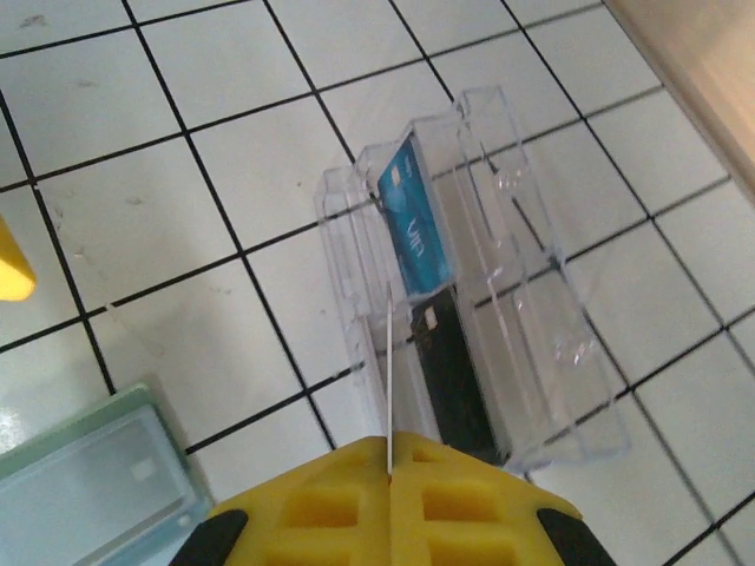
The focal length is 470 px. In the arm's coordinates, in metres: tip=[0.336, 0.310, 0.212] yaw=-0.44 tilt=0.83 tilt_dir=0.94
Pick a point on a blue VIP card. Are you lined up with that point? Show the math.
Blue VIP card: pixel (422, 264)
Going straight down, the gripper lands at: (319, 459)
Gap right in the image ≈ 0.051 m
Gap up in the image ≈ 0.105 m
Image right, in the arm's axes = (cos(yaw), sin(yaw)) = (cos(-0.44), sin(-0.44)) = (0.905, -0.426)
Image up, in the arm's axes = (-sin(yaw), cos(yaw)) = (0.426, 0.905)
Move = gap right · image right + gap up · image up = 0.051 · (0.905, -0.426) + 0.105 · (0.426, 0.905) = (0.091, 0.073) m
Goal = tip + move = (0.336, 0.310) + (0.091, 0.073) = (0.427, 0.383) m
Length of the move = √(0.091² + 0.073²) = 0.117 m
Lined up (within 0.02 m)? 0.117 ≥ 0.02, so no
